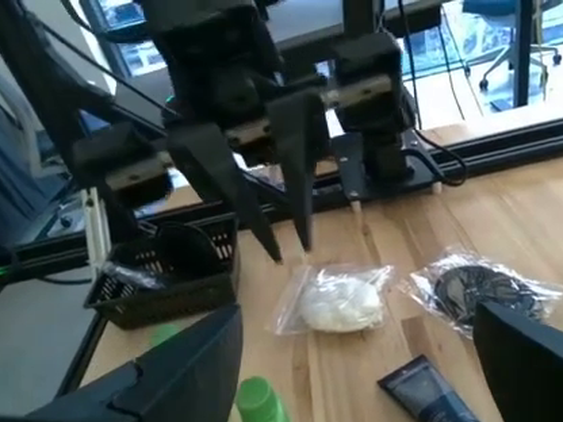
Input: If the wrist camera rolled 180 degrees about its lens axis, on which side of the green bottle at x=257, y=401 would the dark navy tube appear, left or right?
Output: left
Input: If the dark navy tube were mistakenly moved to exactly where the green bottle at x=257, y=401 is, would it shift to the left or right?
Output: left
